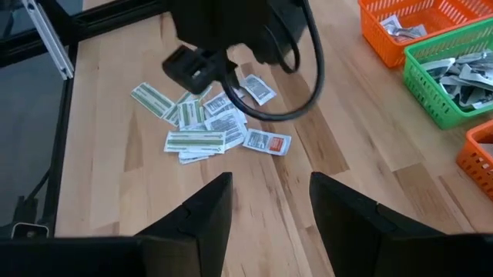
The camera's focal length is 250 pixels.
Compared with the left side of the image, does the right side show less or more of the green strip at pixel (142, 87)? less
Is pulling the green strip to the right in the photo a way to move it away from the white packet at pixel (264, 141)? no
